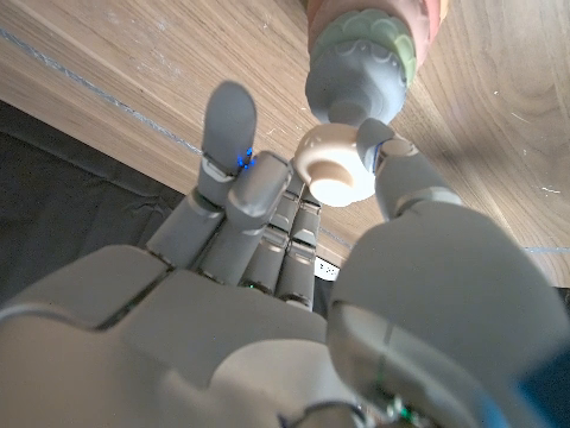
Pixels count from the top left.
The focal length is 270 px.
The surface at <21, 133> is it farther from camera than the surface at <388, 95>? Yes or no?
Yes.
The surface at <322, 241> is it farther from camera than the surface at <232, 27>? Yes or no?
Yes.
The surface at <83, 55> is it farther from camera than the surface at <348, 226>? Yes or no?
No.
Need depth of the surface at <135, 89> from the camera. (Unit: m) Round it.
0.36 m.
